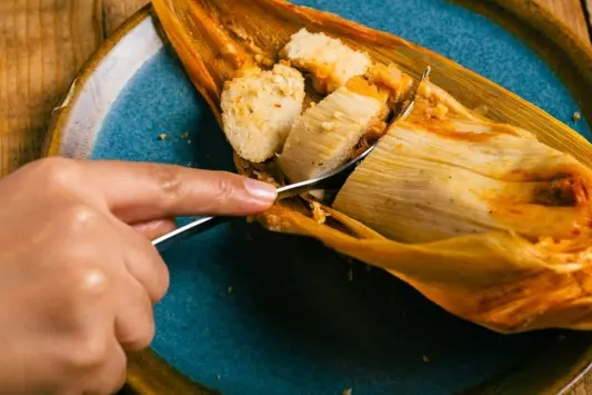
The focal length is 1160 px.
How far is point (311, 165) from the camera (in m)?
0.488
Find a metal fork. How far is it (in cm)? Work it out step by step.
Position in the image: (291, 188)
Edges: (160, 250), (429, 72)
Apparent size = √((429 - 160)² + (250 - 72)²) = 323 px
Physical size ≈ 13.5 cm
Depth = focal length · physical size / apparent size = 1160 · 13.5 / 323 = 48.5 cm
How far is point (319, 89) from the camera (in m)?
0.518
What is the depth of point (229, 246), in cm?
50.0
